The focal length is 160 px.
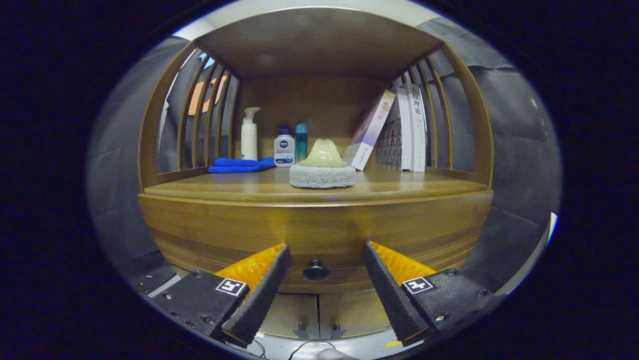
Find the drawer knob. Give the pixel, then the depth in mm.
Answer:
(316, 270), 127 mm

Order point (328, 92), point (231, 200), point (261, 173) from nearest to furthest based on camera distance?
point (231, 200) → point (261, 173) → point (328, 92)

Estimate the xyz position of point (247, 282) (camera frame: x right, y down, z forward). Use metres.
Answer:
(-0.048, 0.071, 0.072)

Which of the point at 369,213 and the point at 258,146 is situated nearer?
the point at 369,213

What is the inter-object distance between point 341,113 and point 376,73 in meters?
0.21

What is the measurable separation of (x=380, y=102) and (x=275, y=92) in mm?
324

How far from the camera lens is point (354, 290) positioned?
0.15 meters

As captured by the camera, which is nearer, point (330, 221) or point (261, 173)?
point (330, 221)

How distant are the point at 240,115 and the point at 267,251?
48.2 centimetres

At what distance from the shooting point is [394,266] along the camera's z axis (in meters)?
0.09

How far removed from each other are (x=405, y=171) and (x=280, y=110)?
1.312ft

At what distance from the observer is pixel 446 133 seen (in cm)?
23.8

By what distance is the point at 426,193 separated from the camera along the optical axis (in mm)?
142

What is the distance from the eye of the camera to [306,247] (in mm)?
137

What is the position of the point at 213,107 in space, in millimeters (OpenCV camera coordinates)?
(-274, -215, 281)

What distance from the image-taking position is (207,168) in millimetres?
304

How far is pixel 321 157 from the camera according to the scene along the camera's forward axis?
0.16m

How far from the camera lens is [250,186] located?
0.560ft

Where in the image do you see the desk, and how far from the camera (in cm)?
[224, 189], 15.3 cm
